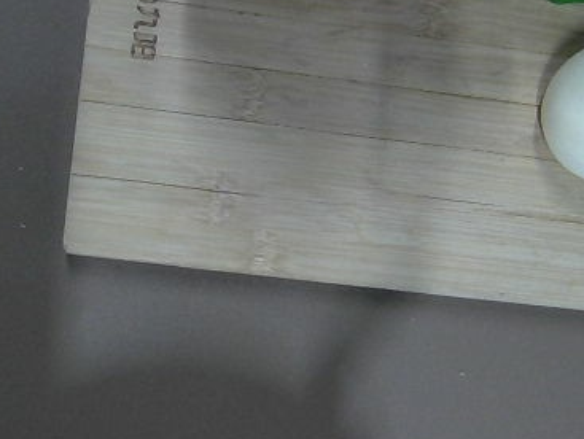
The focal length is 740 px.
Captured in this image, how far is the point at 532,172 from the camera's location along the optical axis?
0.33 meters

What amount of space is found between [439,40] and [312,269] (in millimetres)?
111

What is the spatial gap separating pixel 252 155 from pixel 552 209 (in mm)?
133

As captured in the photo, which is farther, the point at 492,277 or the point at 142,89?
the point at 492,277

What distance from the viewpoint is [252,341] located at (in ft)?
1.07

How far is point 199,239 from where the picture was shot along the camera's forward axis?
30.7 cm

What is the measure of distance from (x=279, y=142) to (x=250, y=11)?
55 millimetres

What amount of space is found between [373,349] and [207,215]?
0.315ft

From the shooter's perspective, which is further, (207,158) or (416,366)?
(416,366)

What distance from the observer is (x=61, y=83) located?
302 millimetres

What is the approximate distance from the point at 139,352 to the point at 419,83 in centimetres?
16.7

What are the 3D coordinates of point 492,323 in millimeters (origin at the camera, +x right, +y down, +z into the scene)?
(89, 46, 339)

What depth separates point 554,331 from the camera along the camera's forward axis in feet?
1.13

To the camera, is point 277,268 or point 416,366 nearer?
point 277,268

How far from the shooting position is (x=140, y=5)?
29.1 cm

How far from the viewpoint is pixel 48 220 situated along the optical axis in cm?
30.8

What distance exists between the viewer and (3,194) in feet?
1.00

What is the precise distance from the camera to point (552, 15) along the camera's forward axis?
319mm

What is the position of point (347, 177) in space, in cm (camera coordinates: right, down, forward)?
(2.3, -1.8, 31.3)

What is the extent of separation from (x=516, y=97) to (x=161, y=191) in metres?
0.16

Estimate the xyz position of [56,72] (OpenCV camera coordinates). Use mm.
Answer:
(-99, -62, 301)
